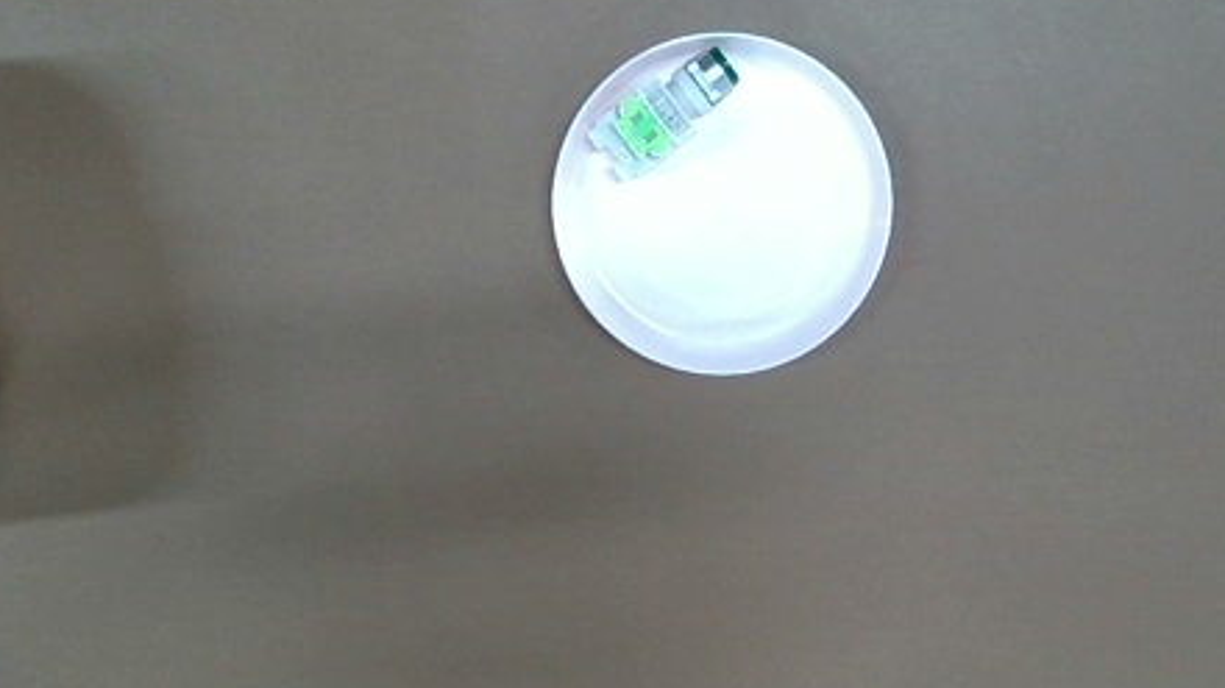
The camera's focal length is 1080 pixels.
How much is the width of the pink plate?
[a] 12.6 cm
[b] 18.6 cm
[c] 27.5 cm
b
